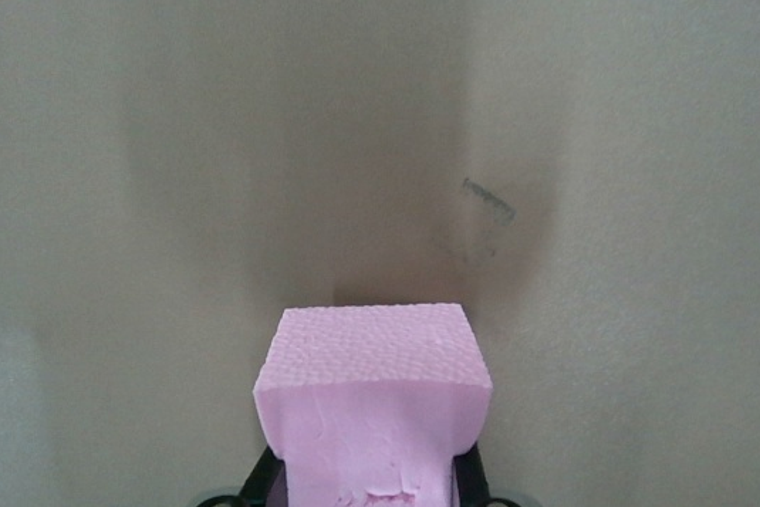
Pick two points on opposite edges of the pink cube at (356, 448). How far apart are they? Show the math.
True size: about 5.2 cm
Edges: (272, 452), (474, 444)
Apparent size = sqrt((474 - 272)^2 + (452 - 444)^2) = 202 px
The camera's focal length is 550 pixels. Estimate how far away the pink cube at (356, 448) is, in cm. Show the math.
Distance from the camera = focal length * true size / apparent size = 550 * 5.2 / 202 = 14.2 cm
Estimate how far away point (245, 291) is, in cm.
20.0
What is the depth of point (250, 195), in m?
0.190
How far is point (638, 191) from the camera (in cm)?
17.1
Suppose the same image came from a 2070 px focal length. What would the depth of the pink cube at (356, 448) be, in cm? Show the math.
Distance from the camera = focal length * true size / apparent size = 2070 * 5.2 / 202 = 53.3 cm
